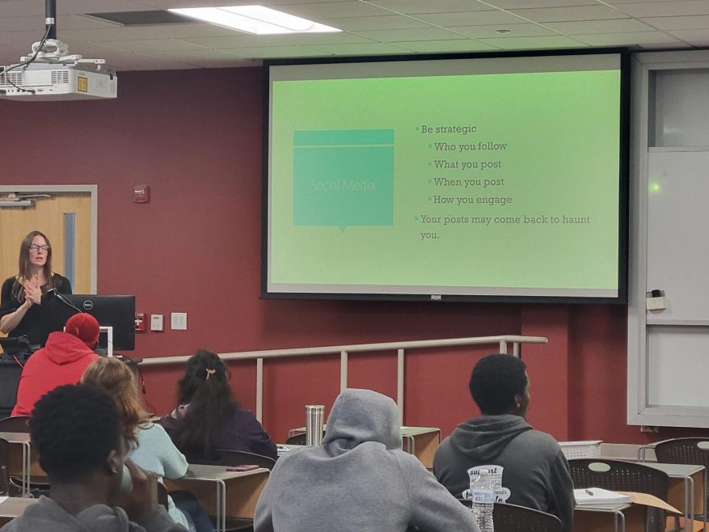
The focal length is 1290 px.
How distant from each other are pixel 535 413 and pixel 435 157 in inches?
74.2

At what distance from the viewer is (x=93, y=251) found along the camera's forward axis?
10.1m

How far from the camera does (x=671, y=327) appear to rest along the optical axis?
28.7ft

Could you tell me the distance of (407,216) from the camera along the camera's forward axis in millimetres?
8976

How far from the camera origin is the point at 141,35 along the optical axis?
8242 millimetres

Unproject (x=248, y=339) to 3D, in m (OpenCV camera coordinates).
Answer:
(-0.79, 0.55, 9.65)

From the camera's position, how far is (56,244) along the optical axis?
10218 millimetres

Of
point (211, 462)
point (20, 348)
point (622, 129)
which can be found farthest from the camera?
point (622, 129)

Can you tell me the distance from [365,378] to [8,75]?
3.80m

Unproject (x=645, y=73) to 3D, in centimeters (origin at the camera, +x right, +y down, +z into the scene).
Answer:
(193, -128, 861)

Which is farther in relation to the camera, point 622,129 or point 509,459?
point 622,129

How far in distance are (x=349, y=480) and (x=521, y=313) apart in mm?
5937

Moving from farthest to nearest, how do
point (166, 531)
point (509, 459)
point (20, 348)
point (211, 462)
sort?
point (20, 348)
point (211, 462)
point (509, 459)
point (166, 531)

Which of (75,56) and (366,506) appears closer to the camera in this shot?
(366,506)

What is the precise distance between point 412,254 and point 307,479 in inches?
228

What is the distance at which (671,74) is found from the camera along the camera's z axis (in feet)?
28.9

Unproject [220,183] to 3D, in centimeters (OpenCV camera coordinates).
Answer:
(-101, -62, 974)

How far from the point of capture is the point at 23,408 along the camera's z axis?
601 centimetres

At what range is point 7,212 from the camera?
1033cm

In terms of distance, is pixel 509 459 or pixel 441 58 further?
pixel 441 58

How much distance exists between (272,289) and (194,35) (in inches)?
77.4

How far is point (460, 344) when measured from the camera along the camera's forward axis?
27.8 ft

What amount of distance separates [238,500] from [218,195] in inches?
196
